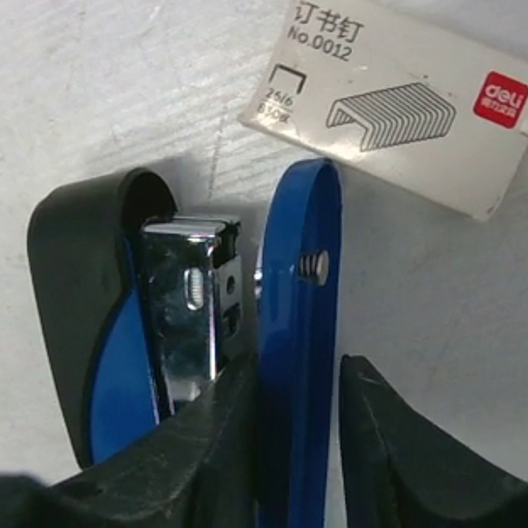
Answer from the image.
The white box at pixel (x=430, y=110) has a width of 1.1 inches.
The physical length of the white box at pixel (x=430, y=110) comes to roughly 2.0 inches.
